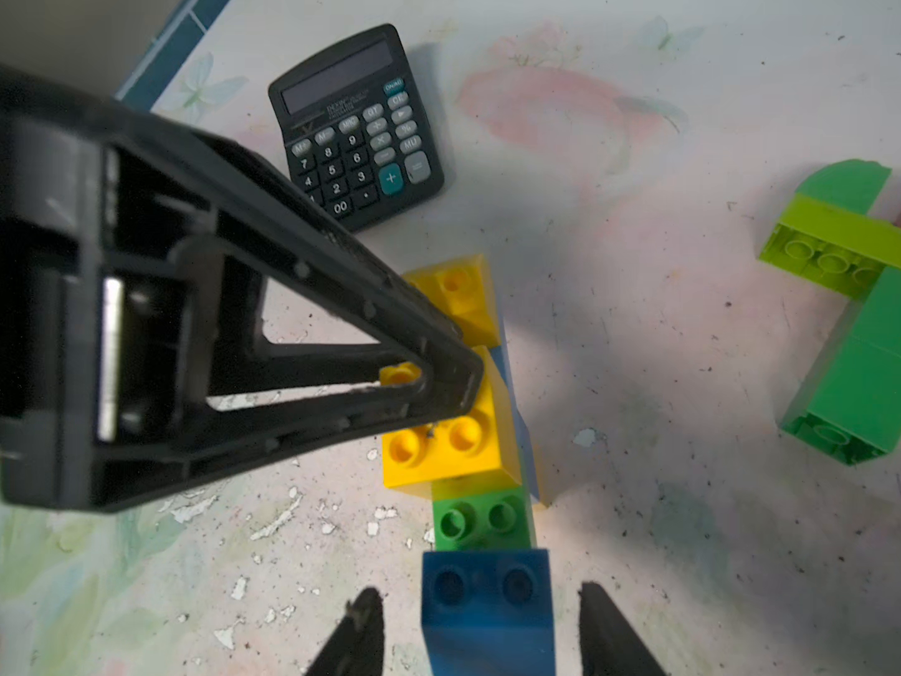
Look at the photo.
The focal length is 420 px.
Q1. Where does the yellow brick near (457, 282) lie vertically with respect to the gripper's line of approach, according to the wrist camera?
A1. Up by 48 mm.

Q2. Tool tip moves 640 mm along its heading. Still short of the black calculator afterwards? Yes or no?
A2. No.

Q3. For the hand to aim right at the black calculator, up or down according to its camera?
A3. Up.

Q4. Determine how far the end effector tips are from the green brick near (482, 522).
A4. 30 mm.

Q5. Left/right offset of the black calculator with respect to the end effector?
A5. Left by 103 mm.

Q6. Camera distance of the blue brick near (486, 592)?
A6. 100 mm.

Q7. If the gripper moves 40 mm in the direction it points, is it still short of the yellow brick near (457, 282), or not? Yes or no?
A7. Yes.

